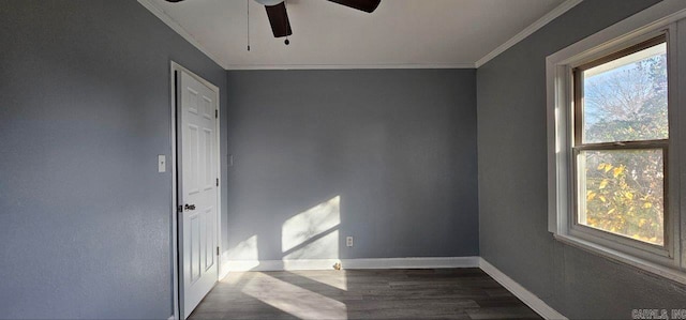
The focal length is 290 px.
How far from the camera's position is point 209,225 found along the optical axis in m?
2.81

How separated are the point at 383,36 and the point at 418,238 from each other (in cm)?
219

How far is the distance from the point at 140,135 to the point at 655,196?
2.98 meters

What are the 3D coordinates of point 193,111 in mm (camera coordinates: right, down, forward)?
(-1267, -409, 2488)

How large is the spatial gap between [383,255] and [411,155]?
1183 mm

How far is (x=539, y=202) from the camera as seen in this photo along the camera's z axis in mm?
2328

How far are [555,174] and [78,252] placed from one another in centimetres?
292

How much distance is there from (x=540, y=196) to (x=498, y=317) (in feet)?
3.33

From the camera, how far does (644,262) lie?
1.55m

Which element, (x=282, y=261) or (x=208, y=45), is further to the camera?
(x=282, y=261)

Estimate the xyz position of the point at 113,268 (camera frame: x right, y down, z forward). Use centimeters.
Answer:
(-127, 60, 163)

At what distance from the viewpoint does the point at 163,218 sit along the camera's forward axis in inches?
82.4

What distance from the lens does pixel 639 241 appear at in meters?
1.64

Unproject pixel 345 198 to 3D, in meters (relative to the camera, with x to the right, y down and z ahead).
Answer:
(0.03, 0.44, 3.33)

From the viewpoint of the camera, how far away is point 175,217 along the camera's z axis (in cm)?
221

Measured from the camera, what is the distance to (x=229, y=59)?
122 inches

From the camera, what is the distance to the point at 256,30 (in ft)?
7.82

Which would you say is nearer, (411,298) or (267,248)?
(411,298)

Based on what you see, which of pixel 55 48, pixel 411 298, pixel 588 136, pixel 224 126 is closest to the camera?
pixel 55 48

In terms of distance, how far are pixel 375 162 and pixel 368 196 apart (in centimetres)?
40

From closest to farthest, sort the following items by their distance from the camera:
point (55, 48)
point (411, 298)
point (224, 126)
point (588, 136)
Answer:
point (55, 48), point (588, 136), point (411, 298), point (224, 126)

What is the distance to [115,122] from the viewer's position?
1.64m

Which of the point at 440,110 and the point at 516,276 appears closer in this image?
the point at 516,276
